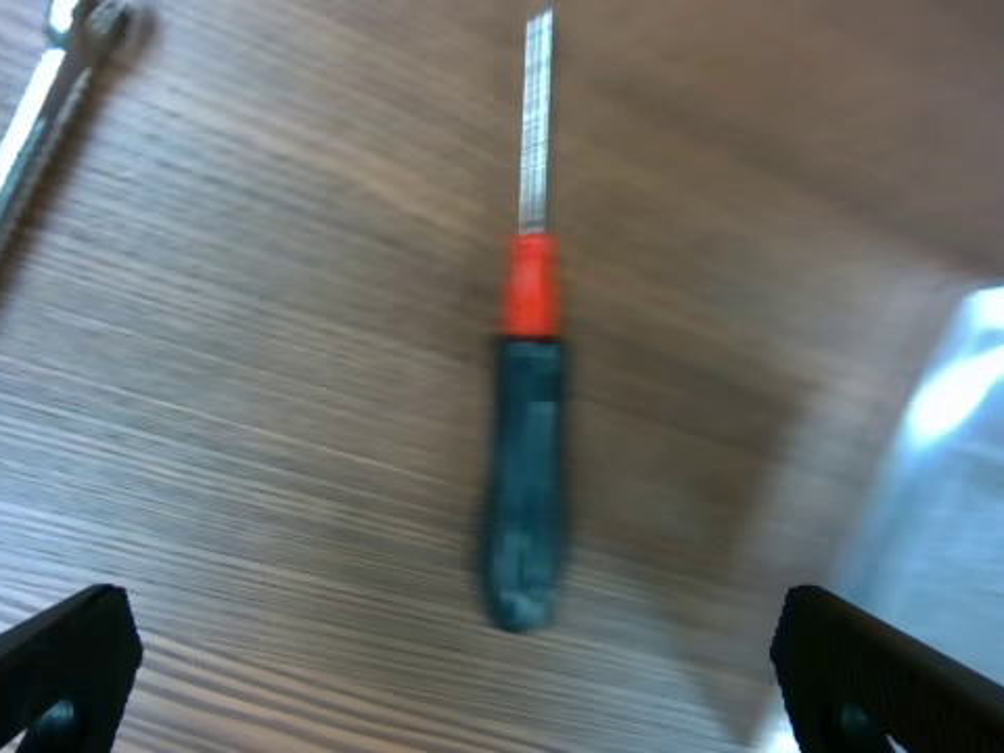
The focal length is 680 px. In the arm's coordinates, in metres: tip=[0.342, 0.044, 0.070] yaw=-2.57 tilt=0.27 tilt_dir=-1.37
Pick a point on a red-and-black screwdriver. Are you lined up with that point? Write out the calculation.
Red-and-black screwdriver: pixel (523, 534)
Spot straight below the gripper: (427, 446)
Gap right in the image: about 0.023 m
Gap up in the image: about -0.018 m
Image right, in the arm's axes = (cos(yaw), sin(yaw)) = (cos(-2.57), sin(-2.57)) = (-0.841, -0.541)
Image up, in the arm's axes = (-sin(yaw), cos(yaw)) = (0.541, -0.841)
Move = gap right * image right + gap up * image up = 0.023 * (-0.841, -0.541) + (-0.018) * (0.541, -0.841) = (-0.029, 0.003) m
New position = tip + move = (0.342, 0.044) + (-0.029, 0.003) = (0.313, 0.047) m
Distance to move = sqrt((-0.029)^2 + 0.003^2) = 0.029 m
Lined up (within 0.02 m)? 0.029 >= 0.02, so no
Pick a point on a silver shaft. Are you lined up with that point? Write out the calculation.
Silver shaft: pixel (536, 107)
Spot straight below the gripper: (427, 446)
Gap right in the image: about 0.025 m
Gap up in the image: about 0.083 m
Image right, in the arm's axes = (cos(yaw), sin(yaw)) = (cos(-2.57), sin(-2.57)) = (-0.841, -0.541)
Image up, in the arm's axes = (-sin(yaw), cos(yaw)) = (0.541, -0.841)
Move = gap right * image right + gap up * image up = 0.025 * (-0.841, -0.541) + 0.083 * (0.541, -0.841) = (0.024, -0.083) m
New position = tip + move = (0.342, 0.044) + (0.024, -0.083) = (0.366, -0.039) m
Distance to move = sqrt(0.024^2 + (-0.083)^2) = 0.086 m
Lined up (within 0.02 m)? 0.086 >= 0.02, so no
